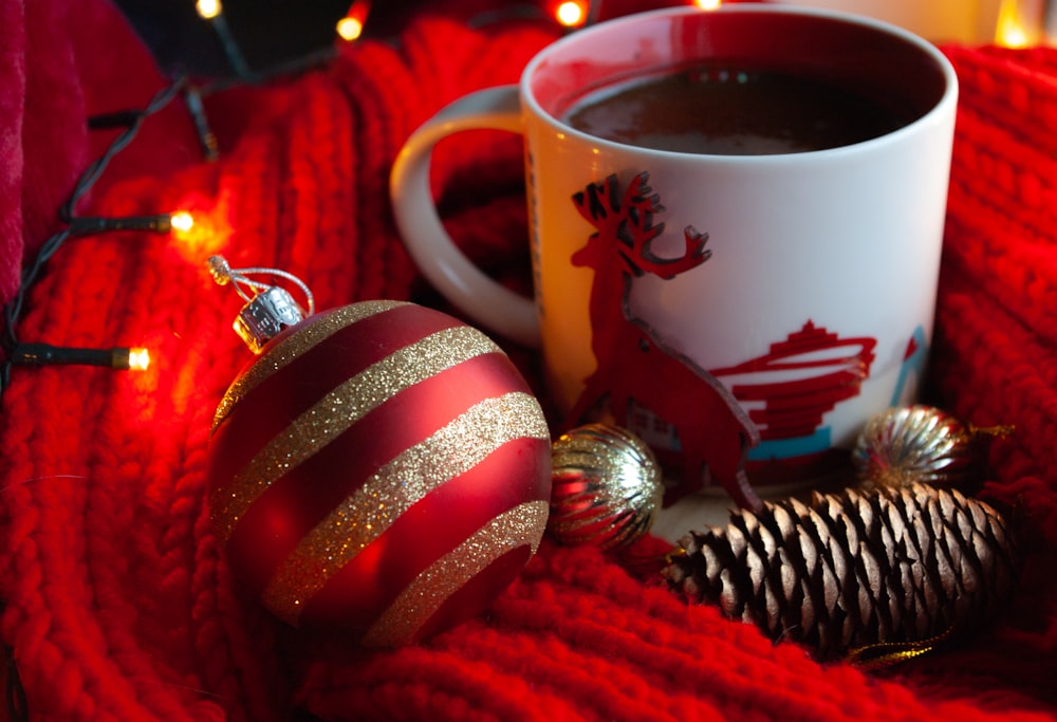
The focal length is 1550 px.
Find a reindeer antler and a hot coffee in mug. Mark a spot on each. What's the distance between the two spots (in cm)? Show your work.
Reindeer antler: at (636, 226), depth ≈ 30.1 cm
Hot coffee in mug: at (717, 229), depth ≈ 30.0 cm
Offset across the image ≈ 1.5 cm
Depth offset = 30.1 - 30.0 = 0.1 cm
Straight-line distance = √(offset across the image² + depth offset²) = √(1.5² + 0.1²) = 1.5 cm
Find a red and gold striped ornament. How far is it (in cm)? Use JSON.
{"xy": [379, 471], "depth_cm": 26.5}
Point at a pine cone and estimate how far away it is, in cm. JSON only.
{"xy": [854, 567], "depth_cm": 28.7}
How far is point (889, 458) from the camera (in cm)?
31.6
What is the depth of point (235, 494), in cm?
27.2
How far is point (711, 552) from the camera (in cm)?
29.5
